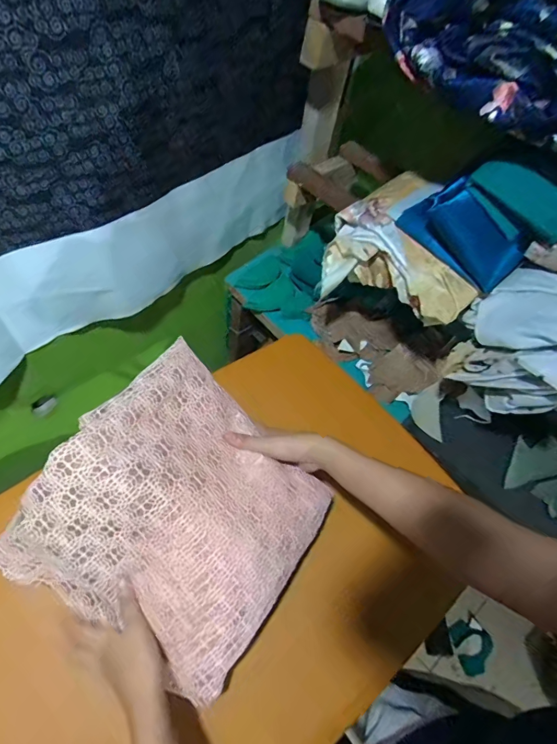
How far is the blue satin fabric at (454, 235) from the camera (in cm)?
55.1
